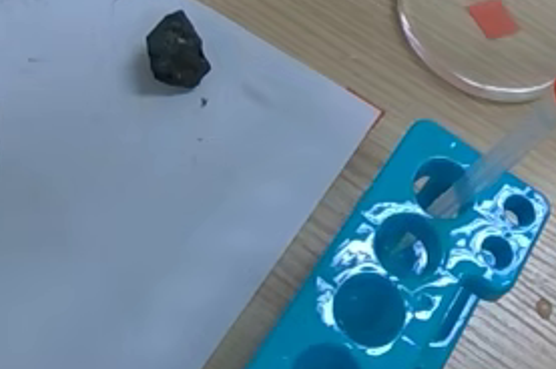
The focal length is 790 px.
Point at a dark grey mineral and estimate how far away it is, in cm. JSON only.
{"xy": [175, 47], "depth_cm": 29.9}
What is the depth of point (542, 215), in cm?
23.9
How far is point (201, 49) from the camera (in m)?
0.309
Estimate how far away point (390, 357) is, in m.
0.206
